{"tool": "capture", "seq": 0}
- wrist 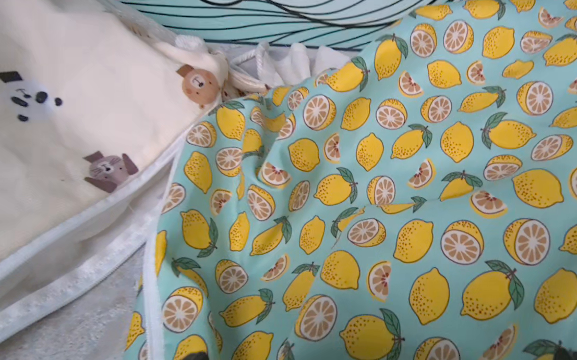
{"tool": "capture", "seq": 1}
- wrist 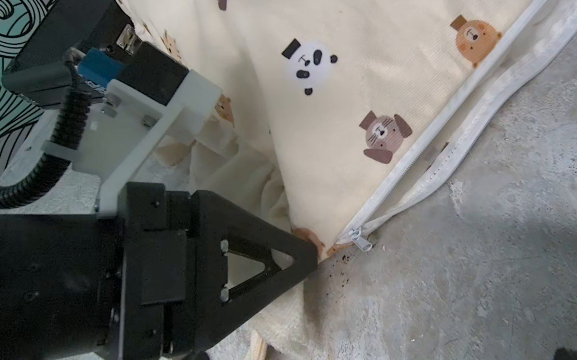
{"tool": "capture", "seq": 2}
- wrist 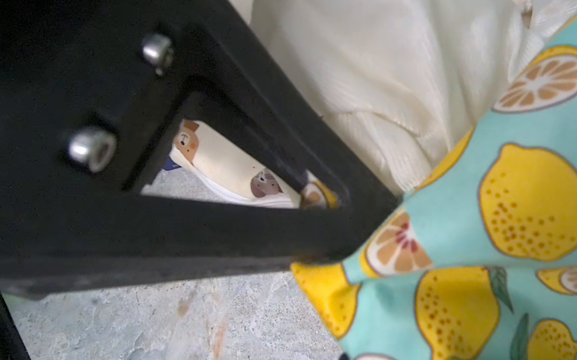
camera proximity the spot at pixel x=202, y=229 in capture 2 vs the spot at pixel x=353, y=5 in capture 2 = spot at pixel x=202, y=229 in capture 2
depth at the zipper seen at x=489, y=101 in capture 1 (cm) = 21.5
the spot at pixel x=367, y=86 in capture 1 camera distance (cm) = 21.7
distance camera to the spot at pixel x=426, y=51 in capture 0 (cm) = 23.3
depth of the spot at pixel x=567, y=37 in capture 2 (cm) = 6.0
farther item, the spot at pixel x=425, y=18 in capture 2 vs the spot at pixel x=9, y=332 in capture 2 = spot at pixel x=9, y=332 in capture 2
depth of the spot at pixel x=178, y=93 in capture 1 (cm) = 20.5
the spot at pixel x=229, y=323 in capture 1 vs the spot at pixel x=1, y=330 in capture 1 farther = spot at pixel x=229, y=323 in capture 1
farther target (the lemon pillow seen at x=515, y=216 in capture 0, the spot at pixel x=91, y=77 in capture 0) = spot at pixel x=91, y=77 in capture 0
